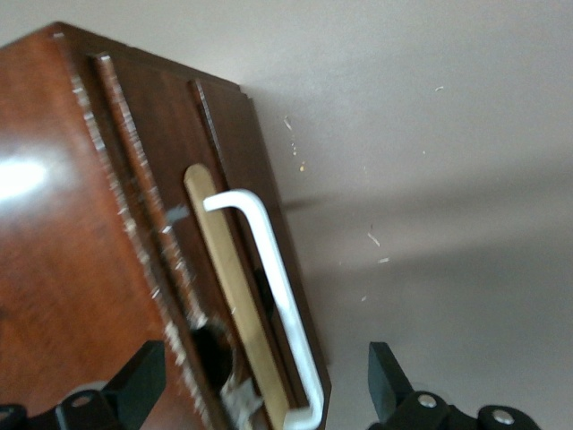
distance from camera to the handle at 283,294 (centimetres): 20.4
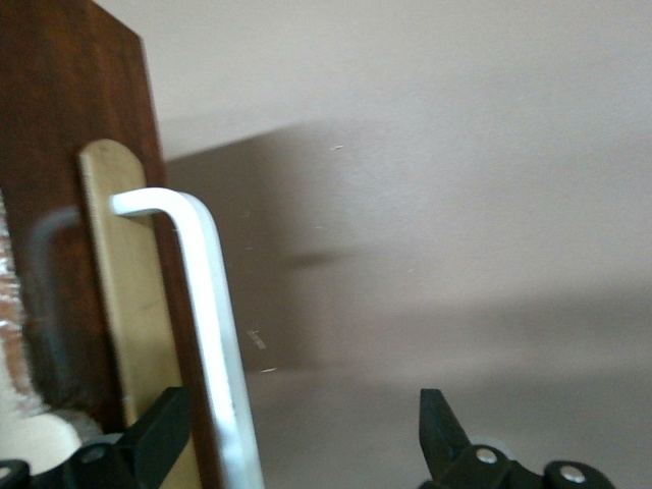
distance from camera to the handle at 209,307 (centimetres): 13.7
